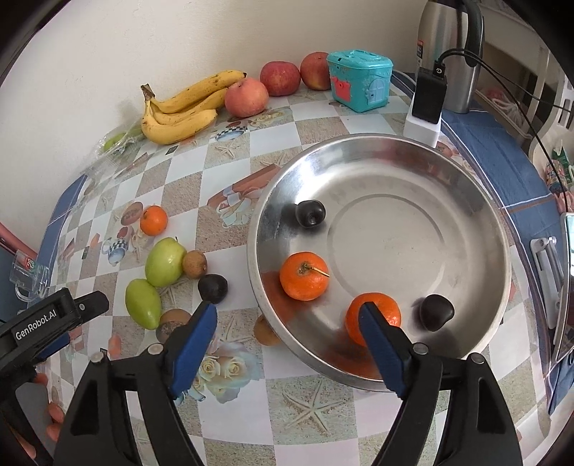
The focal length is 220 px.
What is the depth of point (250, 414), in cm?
13.7
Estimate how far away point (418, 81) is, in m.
0.16
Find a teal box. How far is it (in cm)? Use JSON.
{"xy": [359, 73], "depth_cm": 20.7}
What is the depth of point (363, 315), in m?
0.10
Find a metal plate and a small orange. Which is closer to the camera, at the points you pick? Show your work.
Metal plate: at (409, 228), depth ≈ 18.0 cm
Small orange: at (304, 275), depth ≈ 14.9 cm
Comparison: 14.9 < 18.0
Answer: small orange
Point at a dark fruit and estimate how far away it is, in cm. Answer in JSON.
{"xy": [435, 311], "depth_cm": 12.9}
